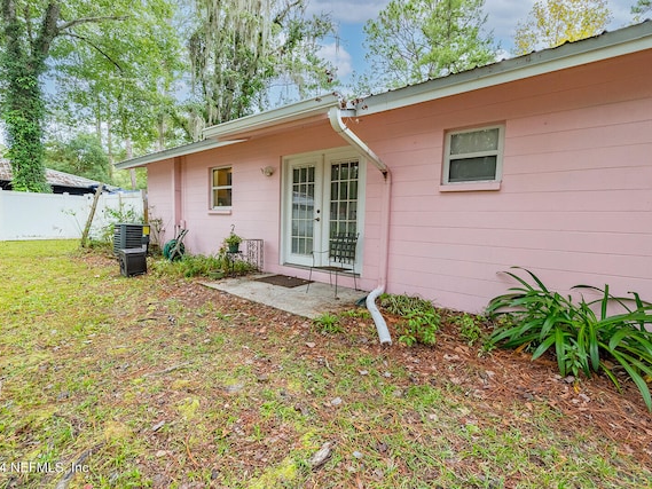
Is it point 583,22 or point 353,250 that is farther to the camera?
point 583,22

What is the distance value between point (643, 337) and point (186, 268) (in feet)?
19.4

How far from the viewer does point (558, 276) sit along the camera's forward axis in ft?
10.0

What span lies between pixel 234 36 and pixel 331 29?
341 cm

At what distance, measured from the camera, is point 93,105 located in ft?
48.9

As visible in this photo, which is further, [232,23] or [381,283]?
[232,23]

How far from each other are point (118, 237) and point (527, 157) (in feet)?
22.7

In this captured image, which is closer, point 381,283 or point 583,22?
point 381,283

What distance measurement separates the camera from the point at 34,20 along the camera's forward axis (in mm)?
11281

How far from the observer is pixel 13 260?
6.56 meters

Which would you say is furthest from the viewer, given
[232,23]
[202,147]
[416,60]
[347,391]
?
[416,60]

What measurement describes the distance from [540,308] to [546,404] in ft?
3.81

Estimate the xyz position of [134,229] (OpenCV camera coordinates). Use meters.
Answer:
(-3.72, -0.29, 6.17)

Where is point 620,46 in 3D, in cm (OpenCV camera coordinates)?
(209, -141, 219)

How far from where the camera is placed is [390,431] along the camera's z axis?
176cm

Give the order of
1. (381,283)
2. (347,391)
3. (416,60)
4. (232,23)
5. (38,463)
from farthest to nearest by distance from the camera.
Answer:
1. (416,60)
2. (232,23)
3. (381,283)
4. (347,391)
5. (38,463)

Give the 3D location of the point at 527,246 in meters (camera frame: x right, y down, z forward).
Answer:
(2.09, 0.02, 3.20)

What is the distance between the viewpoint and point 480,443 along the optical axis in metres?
1.67

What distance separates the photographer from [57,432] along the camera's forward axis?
5.64 feet

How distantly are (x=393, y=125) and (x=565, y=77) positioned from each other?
1785 millimetres

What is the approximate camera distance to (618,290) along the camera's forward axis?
2.78 metres

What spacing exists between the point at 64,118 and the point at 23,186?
5.53m

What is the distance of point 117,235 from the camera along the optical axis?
250 inches
